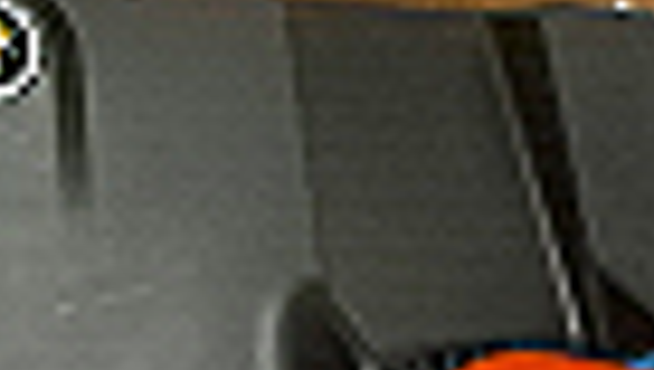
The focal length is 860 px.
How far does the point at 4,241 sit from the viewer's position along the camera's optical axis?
1.347ft

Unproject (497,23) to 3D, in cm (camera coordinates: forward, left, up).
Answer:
(64.2, -12.4, 11.8)

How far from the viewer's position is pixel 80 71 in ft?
1.48

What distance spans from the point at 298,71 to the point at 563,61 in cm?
18.4

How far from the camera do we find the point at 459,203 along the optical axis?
571 millimetres

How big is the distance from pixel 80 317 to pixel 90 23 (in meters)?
0.16

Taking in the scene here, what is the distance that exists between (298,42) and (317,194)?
4.35 inches

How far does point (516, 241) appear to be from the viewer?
1.897 feet

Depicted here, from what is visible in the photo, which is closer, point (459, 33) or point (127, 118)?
point (127, 118)

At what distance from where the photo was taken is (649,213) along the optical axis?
1.950 feet

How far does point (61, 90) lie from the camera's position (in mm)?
444

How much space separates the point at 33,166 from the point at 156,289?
88mm

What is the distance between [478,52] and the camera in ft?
2.08

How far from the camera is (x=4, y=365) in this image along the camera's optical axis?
393 mm

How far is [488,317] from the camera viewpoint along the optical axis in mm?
545

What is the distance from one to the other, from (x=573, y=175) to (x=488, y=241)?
71 mm

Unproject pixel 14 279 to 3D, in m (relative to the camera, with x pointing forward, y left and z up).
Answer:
(0.407, 0.152, -0.046)

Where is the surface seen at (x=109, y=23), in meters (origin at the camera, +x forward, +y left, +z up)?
(0.468, 0.120, 0.089)

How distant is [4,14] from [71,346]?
171mm
